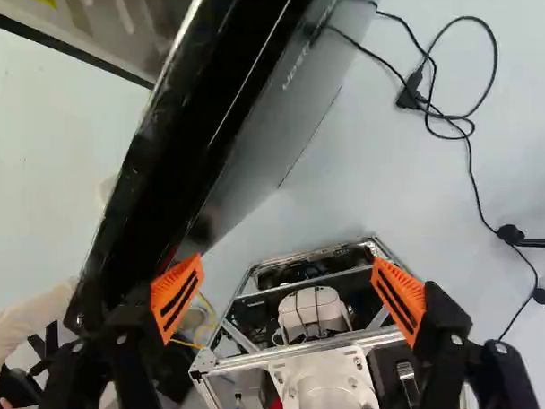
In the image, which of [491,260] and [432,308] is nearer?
[432,308]

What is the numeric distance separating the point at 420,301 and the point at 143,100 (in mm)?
1149

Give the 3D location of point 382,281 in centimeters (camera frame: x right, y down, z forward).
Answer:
(8.4, 5.8, 15.4)

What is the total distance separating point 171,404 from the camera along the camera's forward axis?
110.6 centimetres

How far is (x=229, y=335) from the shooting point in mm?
537

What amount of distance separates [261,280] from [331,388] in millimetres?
516

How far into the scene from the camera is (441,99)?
2.521ft

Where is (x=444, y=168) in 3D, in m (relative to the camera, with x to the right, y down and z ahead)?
(0.682, -0.144, 0.808)

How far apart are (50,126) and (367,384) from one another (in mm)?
1530

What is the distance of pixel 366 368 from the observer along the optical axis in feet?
1.214

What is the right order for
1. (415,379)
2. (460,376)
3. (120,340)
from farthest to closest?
(415,379), (120,340), (460,376)

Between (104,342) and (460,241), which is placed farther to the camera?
(460,241)

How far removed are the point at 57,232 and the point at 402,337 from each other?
5.062 feet

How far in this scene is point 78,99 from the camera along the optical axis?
3.243 ft

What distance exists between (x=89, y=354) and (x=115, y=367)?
0.021 m

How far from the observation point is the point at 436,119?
0.783m

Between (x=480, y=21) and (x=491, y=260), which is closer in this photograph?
(x=480, y=21)

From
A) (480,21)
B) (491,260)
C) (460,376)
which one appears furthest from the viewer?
(491,260)

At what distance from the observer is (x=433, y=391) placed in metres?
0.074

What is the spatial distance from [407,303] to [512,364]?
49mm

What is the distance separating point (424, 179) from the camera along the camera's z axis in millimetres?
827

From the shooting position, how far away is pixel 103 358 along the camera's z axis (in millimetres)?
102

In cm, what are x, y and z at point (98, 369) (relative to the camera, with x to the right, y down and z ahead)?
(-8.6, 8.2, 10.4)
